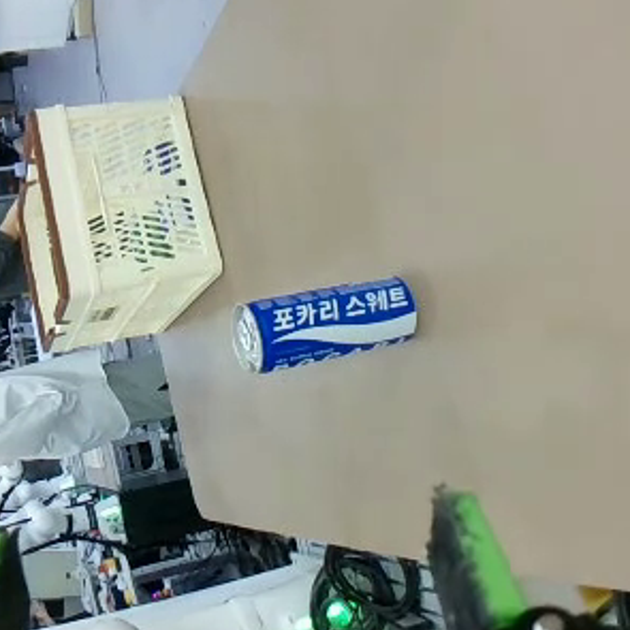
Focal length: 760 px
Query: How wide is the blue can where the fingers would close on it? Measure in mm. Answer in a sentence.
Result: I'd estimate 50 mm.
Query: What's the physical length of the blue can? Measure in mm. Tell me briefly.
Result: Maybe 139 mm.
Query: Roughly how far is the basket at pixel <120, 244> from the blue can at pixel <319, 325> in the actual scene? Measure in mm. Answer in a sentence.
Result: That's roughly 433 mm.
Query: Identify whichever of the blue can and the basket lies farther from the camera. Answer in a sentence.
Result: The basket is further away.
